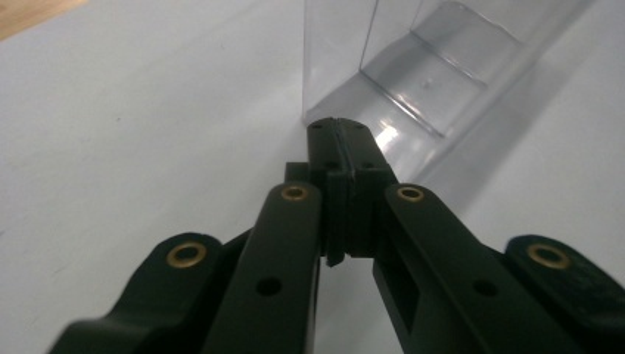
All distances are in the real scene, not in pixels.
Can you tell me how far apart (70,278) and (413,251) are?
121 millimetres

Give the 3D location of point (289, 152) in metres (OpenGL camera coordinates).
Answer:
(-0.010, 0.011, -0.140)

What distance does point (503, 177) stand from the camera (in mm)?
140

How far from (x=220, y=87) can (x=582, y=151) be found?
0.173 metres

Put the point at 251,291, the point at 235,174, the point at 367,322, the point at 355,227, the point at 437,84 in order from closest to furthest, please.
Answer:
the point at 251,291 → the point at 355,227 → the point at 367,322 → the point at 235,174 → the point at 437,84

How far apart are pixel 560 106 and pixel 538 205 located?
5.9 cm

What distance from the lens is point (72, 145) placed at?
0.136 metres

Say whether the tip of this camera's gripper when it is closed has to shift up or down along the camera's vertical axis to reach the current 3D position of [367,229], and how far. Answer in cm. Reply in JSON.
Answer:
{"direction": "down", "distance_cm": 1.9}

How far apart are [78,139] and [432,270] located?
5.93 inches

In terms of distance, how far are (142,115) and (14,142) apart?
0.053 meters

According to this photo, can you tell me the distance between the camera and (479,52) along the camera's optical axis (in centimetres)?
16.9

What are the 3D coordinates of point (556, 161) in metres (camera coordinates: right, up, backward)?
(0.112, 0.007, -0.145)

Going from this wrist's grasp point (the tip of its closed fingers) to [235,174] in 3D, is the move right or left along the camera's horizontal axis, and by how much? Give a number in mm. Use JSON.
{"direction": "left", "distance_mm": 37}

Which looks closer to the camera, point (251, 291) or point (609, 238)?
point (251, 291)

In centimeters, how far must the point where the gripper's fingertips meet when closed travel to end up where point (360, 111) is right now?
5.3

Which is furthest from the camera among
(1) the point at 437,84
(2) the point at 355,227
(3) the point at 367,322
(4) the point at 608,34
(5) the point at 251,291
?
(4) the point at 608,34

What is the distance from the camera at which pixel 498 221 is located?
0.132 meters

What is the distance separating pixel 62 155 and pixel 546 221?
0.674ft

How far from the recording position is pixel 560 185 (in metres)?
0.140

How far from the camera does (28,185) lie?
0.128 m

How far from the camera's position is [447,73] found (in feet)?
0.532

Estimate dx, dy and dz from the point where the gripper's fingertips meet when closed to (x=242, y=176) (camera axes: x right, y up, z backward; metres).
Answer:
(-0.034, -0.004, -0.027)

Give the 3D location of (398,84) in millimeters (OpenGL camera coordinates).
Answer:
(42, 46, -158)

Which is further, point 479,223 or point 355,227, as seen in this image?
point 479,223

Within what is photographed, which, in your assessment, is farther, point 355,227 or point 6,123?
point 6,123

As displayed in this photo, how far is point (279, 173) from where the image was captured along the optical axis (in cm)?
13.6

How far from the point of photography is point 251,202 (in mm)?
130
